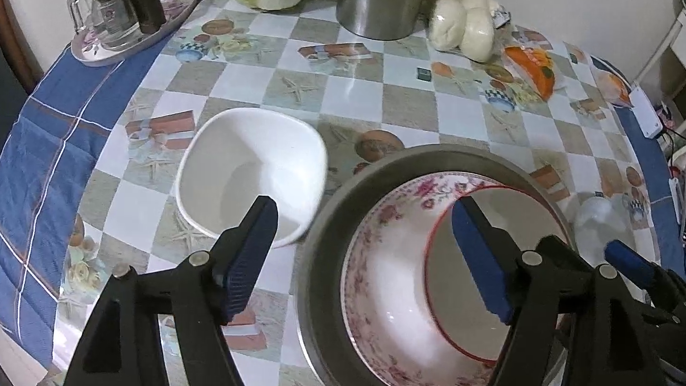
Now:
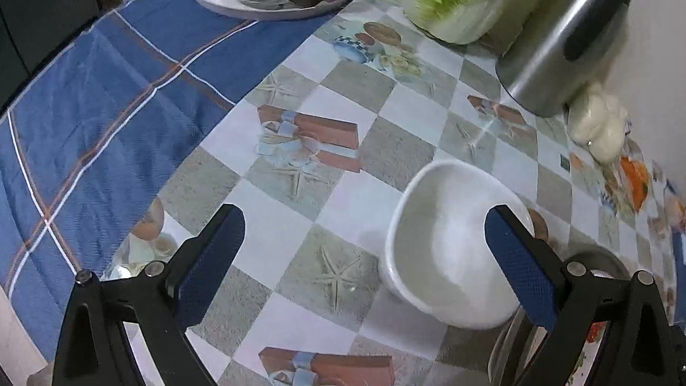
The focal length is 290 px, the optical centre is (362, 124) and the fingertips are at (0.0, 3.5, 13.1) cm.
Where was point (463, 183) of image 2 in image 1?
[259, 125]
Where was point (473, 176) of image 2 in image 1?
[262, 118]
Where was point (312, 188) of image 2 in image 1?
[164, 170]
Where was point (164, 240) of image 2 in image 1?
[86, 242]
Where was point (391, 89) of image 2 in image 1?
[222, 71]
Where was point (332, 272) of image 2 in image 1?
[185, 229]
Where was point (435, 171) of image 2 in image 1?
[219, 124]
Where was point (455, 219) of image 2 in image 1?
[277, 160]
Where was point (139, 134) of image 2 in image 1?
[61, 177]
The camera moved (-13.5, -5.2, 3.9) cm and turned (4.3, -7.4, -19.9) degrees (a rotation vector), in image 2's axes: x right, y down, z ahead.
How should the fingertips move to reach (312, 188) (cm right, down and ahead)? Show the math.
Same point in image 1: (164, 170)
Lens distortion: too large to triangulate
Depth: about 22.3 cm
Right of the camera: about -4.0 cm
Down from the camera: about 5.1 cm
From the fingertips = (right, down, depth) - fingertips = (-4.0, 5.1, 22.3) - (0.0, 3.5, 13.1) = (-4.0, 1.6, 9.2) cm
Between the fingers? no
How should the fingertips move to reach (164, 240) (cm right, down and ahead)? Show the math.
Same point in image 1: (86, 242)
Lens distortion: too large to triangulate
Depth: about 16.3 cm
Right of the camera: about -14.6 cm
Down from the camera: about 8.5 cm
From the fingertips = (right, down, depth) - fingertips = (-14.6, 8.5, 16.3) - (0.0, 3.5, 13.1) = (-14.6, 5.0, 3.2) cm
Between the fingers? no
